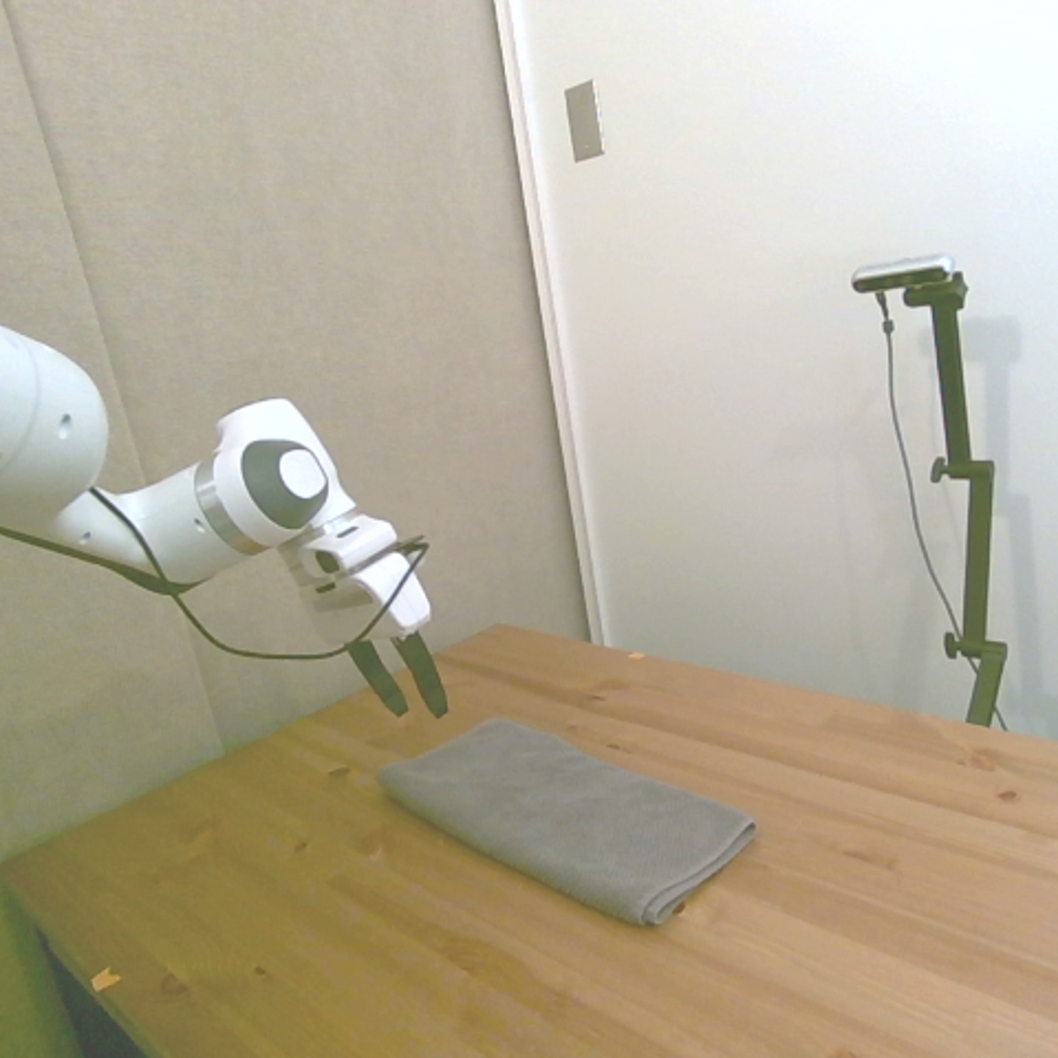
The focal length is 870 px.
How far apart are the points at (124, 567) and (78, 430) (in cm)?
22.7
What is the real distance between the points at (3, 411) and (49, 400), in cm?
2.7
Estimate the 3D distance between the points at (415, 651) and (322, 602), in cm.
13.0
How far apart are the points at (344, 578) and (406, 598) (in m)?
0.06
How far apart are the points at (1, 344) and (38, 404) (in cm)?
3.8
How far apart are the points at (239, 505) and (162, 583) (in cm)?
11.2
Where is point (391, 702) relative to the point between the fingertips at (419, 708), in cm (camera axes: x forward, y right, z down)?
2.2, -3.6, -0.3
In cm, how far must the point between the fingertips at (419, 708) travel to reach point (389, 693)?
4.6
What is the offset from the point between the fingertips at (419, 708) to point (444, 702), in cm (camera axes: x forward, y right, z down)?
-3.4, 3.2, -1.4
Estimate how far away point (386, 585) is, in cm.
80.5
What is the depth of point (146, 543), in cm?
73.7
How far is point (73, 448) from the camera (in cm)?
54.5
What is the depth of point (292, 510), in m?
0.75
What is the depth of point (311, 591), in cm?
90.8
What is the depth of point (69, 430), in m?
0.54
